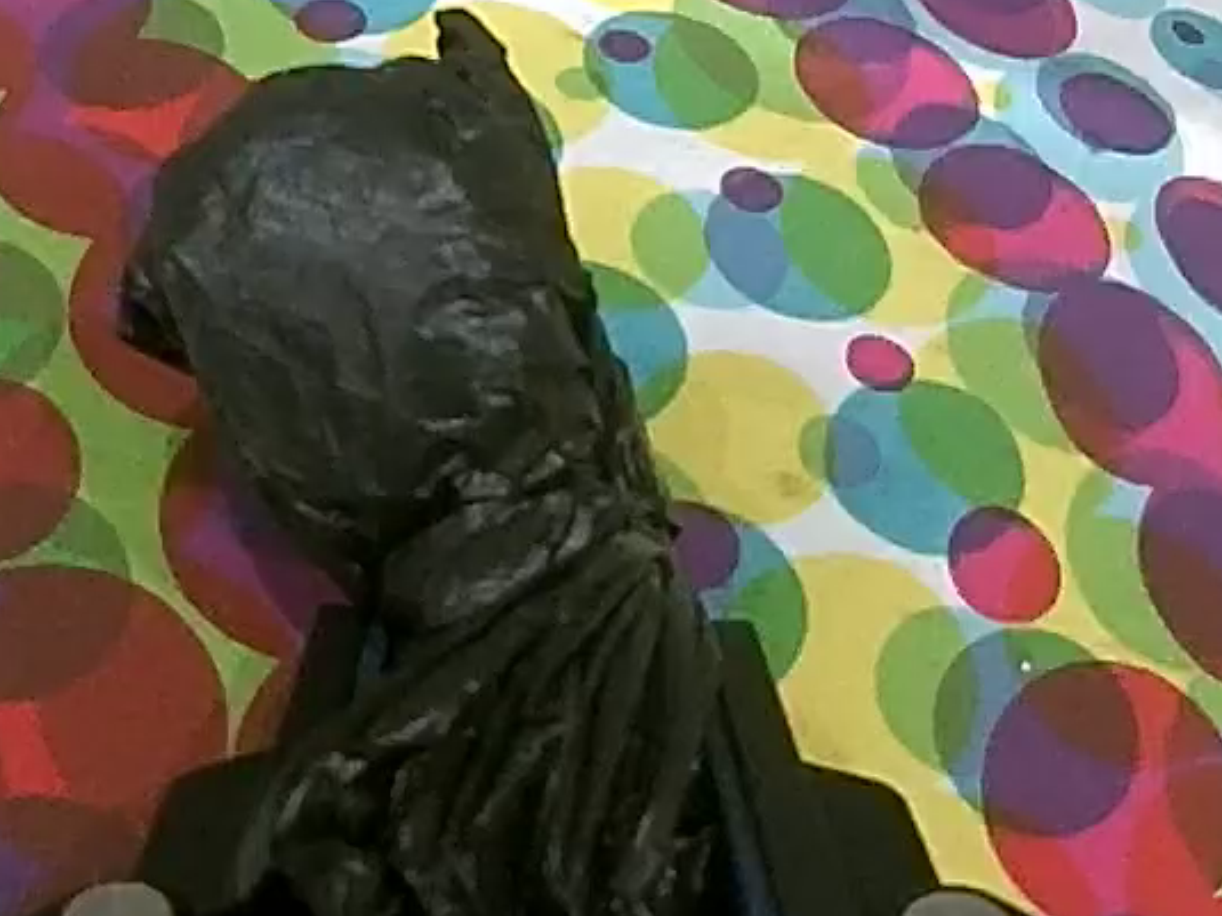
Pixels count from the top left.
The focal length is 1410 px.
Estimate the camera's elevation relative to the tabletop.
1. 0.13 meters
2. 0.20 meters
1.
